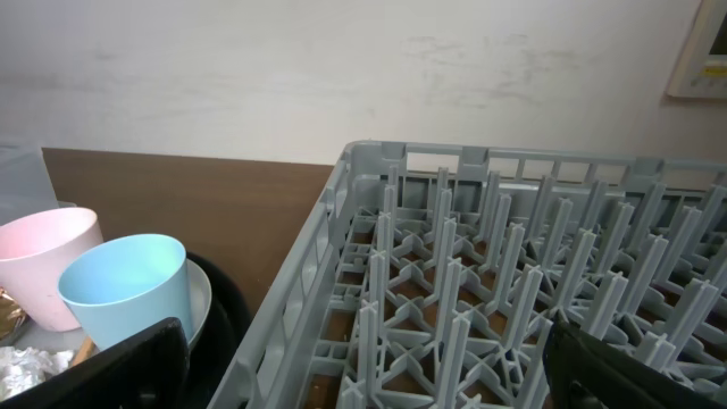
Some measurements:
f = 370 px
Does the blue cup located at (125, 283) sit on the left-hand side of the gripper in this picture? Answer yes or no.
yes
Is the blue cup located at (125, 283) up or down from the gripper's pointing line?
down
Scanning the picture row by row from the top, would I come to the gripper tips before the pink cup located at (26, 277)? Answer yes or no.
no
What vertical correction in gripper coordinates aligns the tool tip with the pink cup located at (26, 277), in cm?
8.8cm down
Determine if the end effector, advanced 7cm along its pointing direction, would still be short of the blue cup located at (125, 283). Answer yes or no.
yes
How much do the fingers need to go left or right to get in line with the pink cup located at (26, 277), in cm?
24.4cm left
